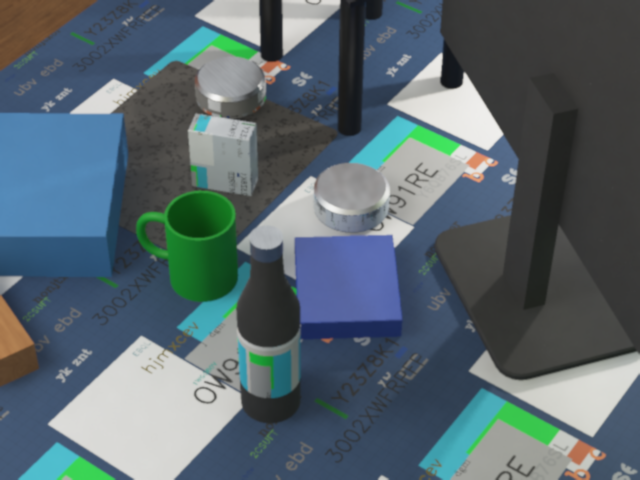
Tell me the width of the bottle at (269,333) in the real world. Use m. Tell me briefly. About 0.06 meters across.
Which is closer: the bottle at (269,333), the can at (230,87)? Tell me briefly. Looks like the bottle.
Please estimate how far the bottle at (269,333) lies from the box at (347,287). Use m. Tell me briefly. That's roughly 0.21 meters.
